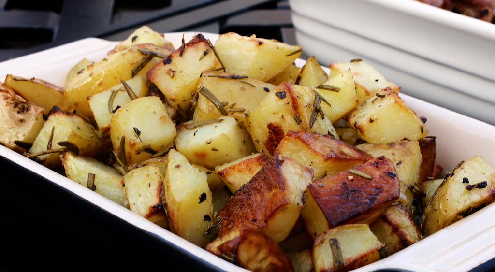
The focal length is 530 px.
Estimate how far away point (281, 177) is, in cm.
18.8
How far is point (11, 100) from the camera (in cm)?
25.9
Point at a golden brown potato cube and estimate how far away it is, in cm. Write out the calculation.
Position in the image: (351, 196)
Edge pixels: (302, 218), (396, 174)
Size in pixels = √((396 - 302)² + (218 - 174)²) = 104 px
Real size ≈ 3.8 cm
Distance from the camera = focal length · real size / size in pixels = 530 · 3.8 / 104 = 19.4 cm
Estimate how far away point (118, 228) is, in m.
0.19
